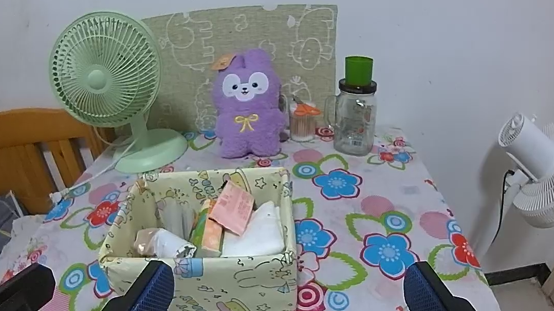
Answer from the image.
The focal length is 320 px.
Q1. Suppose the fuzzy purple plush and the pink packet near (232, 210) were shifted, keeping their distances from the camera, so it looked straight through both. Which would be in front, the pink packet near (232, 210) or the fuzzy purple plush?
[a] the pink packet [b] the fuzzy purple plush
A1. [a] the pink packet

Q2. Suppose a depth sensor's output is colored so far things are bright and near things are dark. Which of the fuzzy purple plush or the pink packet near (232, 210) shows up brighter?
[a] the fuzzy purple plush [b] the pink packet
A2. [a] the fuzzy purple plush

